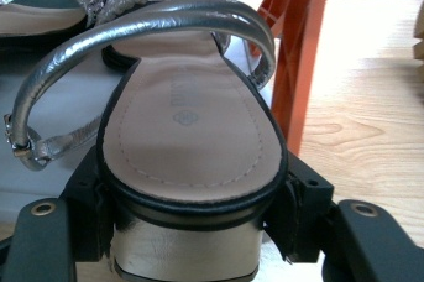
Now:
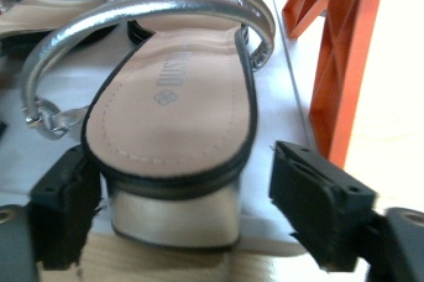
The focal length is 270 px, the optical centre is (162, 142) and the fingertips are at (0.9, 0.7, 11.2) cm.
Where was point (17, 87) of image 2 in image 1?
out of view
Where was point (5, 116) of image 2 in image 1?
out of view
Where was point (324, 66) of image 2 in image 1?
[280, 79]
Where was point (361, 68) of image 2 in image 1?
[309, 82]
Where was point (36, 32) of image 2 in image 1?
[15, 36]
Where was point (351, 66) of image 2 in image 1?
[301, 80]
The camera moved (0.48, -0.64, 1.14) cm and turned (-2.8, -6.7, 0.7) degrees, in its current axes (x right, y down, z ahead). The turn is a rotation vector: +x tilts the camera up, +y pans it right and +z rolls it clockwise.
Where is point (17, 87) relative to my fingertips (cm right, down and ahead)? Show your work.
Same point in image 1: out of view, so can't triangulate
Estimated depth ~ 18.0 cm
Right of the camera = (x - centre x) * depth / focal length = (17 - 162) * 18.0 / 270 = -9.7 cm
Down from the camera = (y - centre y) * depth / focal length = (87 - 142) * 18.0 / 270 = -3.7 cm
Offset = (right, down, depth) - fingertips = (-9.7, -3.7, 18.0) - (0.9, 0.7, 11.2) = (-10.6, -4.4, 6.8) cm
Would the fingertips close on that exact spot? no
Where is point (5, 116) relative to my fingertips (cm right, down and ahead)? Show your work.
Same point in image 1: out of view, so can't triangulate
Estimated depth ~ 16.4 cm
Right of the camera = (x - centre x) * depth / focal length = (5 - 162) * 16.4 / 270 = -9.5 cm
Down from the camera = (y - centre y) * depth / focal length = (116 - 142) * 16.4 / 270 = -1.6 cm
Offset = (right, down, depth) - fingertips = (-9.5, -1.6, 16.4) - (0.9, 0.7, 11.2) = (-10.4, -2.3, 5.2) cm
Would the fingertips close on that exact spot? no
